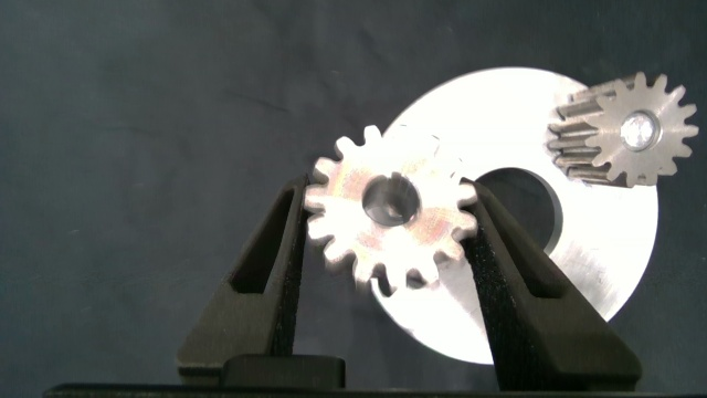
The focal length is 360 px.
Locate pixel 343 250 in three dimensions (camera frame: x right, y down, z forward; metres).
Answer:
(-0.003, 0.014, 0.097)

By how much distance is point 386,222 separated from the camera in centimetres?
10.5

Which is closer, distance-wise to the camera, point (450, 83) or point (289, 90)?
point (450, 83)

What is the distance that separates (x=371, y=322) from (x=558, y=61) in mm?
151

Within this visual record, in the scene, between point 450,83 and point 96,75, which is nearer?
point 450,83

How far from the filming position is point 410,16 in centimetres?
16.2

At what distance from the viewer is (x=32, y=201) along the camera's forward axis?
0.560 feet

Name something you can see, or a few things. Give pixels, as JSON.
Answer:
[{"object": "pale silver blunt-toothed larger gear", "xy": [389, 217]}]

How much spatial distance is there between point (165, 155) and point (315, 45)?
0.09 m

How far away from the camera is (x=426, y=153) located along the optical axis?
0.10 metres

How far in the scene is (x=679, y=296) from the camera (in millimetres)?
174

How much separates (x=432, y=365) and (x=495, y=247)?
112 mm

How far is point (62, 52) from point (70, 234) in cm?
8.6

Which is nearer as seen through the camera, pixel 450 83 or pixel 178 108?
pixel 450 83

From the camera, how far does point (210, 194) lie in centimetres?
17.0

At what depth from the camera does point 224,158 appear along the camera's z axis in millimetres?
169

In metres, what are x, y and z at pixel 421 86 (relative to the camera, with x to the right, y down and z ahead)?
(0.031, -0.052, 0.165)

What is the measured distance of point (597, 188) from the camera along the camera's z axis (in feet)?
0.50
